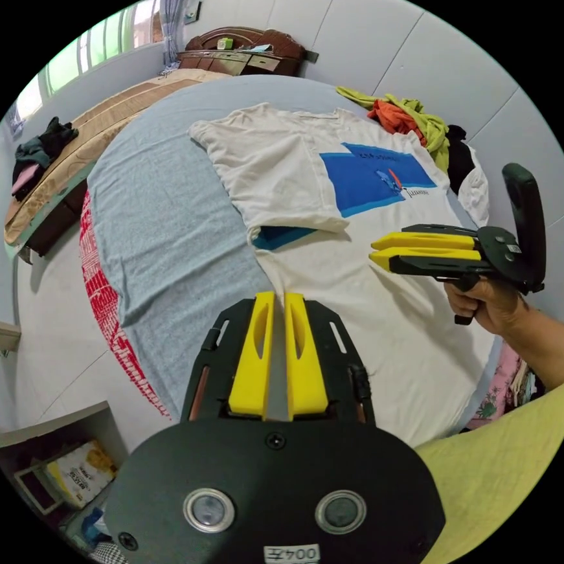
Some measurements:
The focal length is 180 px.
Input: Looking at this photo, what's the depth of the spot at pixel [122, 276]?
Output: 16.0 cm
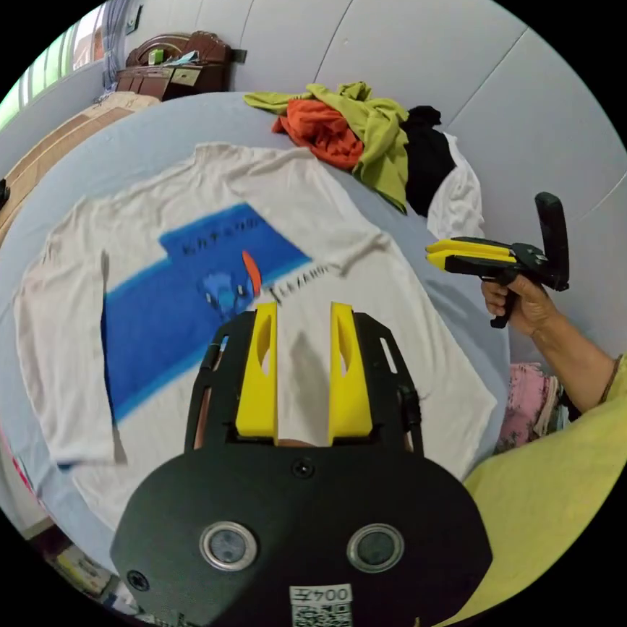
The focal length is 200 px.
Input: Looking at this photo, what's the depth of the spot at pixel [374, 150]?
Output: 33.2 cm
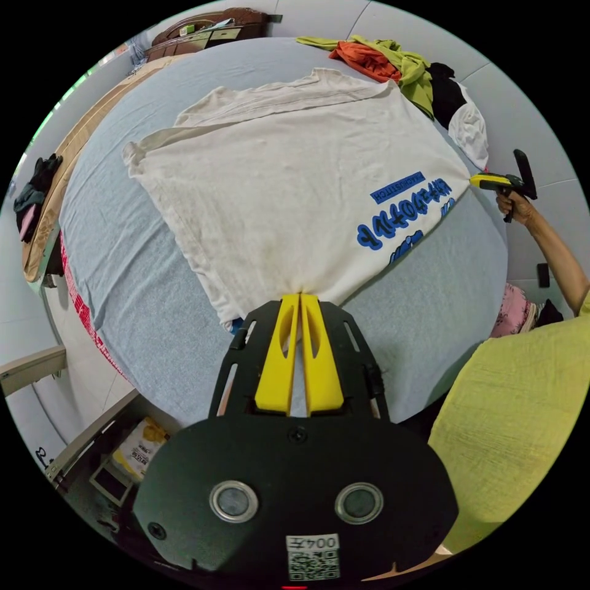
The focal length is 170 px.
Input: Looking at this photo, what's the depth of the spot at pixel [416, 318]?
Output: 21.7 cm
